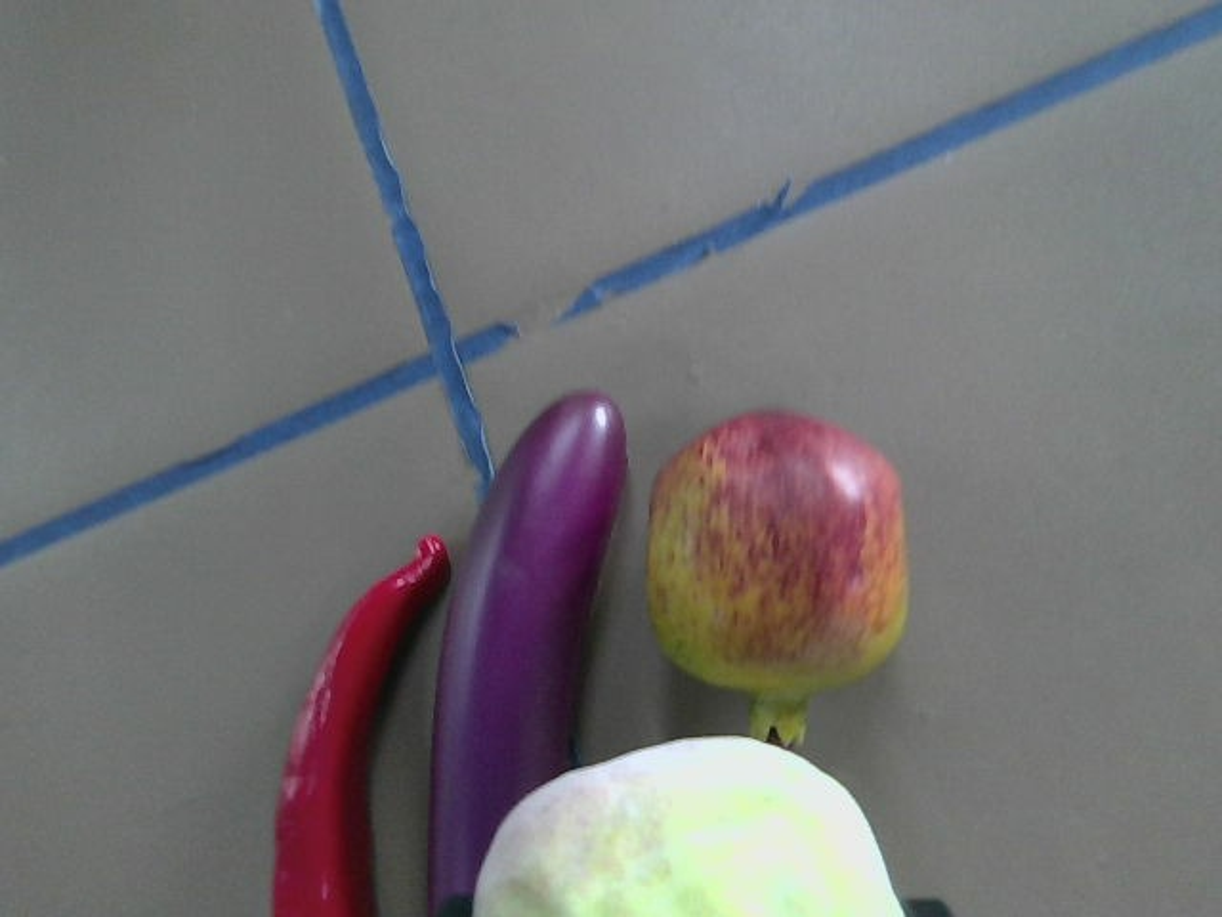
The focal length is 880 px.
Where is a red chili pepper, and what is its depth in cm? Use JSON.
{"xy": [325, 839], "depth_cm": 27.6}
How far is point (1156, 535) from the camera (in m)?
0.262
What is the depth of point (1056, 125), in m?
0.290
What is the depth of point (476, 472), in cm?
31.3
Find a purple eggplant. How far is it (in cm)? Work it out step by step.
Position in the image: (524, 587)
Edge pixels: (443, 640), (582, 667)
Apparent size = sqrt((582 - 443)^2 + (667 - 640)^2) = 142 px
True size: about 4.3 cm
Depth = focal length * true size / apparent size = 880 * 4.3 / 142 = 26.6 cm
